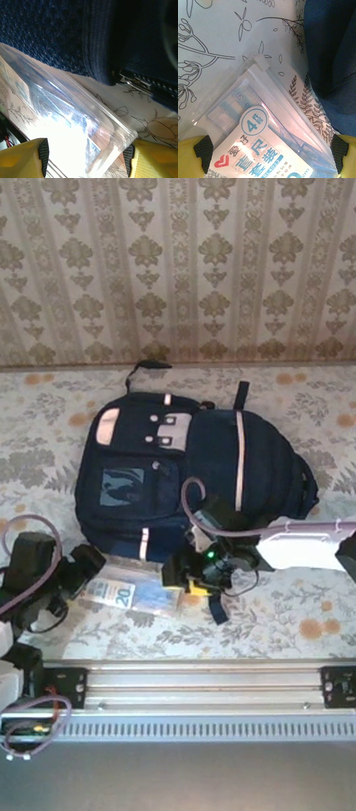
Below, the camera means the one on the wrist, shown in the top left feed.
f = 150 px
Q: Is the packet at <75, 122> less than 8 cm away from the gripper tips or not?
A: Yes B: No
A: A
